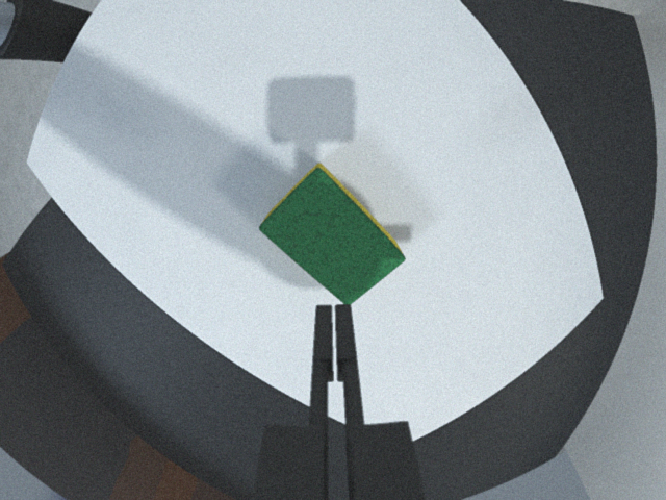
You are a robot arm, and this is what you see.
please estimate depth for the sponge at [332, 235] 185 mm.
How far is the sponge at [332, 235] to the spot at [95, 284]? 278 mm.
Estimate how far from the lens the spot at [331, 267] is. 195 mm.
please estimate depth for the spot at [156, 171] 192 mm.
